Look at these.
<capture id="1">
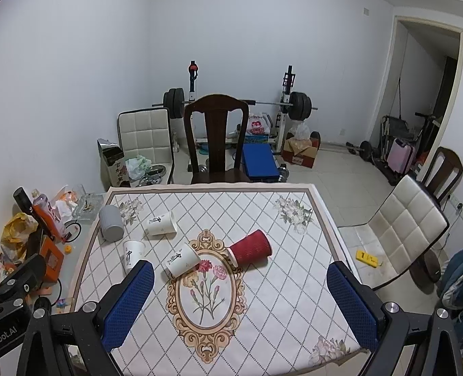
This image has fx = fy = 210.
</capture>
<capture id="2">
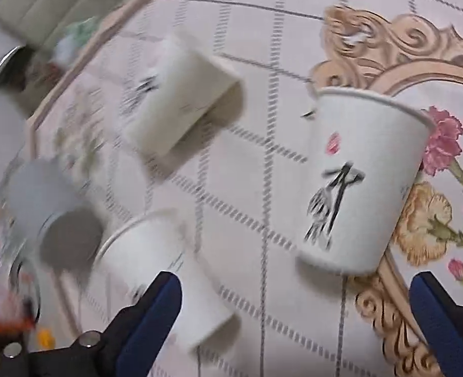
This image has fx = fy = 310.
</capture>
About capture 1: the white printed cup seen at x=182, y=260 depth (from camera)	54.5 centimetres
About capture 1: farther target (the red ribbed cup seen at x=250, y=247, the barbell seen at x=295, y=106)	The barbell
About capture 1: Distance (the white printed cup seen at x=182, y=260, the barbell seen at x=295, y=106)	200.6 centimetres
